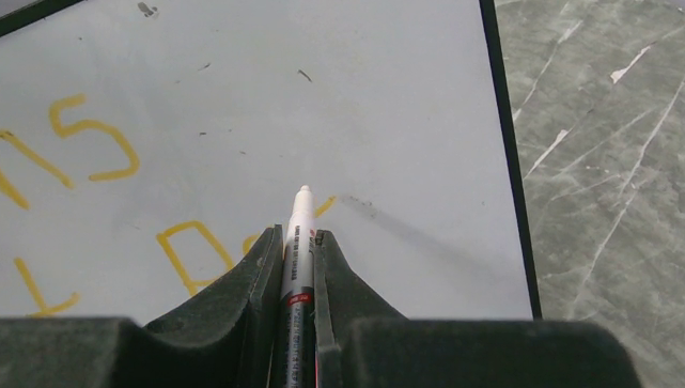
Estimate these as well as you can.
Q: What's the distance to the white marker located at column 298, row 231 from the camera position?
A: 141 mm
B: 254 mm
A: A
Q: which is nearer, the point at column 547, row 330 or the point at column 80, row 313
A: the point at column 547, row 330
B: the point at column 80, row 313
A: A
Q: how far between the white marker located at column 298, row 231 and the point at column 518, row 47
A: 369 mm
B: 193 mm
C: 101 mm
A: A
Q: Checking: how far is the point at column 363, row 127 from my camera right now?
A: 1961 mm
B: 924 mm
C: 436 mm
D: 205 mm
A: D
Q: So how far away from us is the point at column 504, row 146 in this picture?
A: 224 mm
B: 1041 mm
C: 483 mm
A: A
